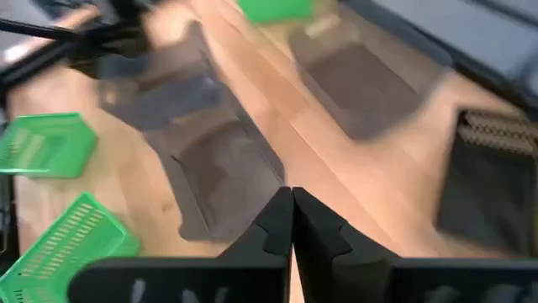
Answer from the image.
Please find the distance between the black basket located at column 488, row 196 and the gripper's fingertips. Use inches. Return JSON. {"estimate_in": 12.3}
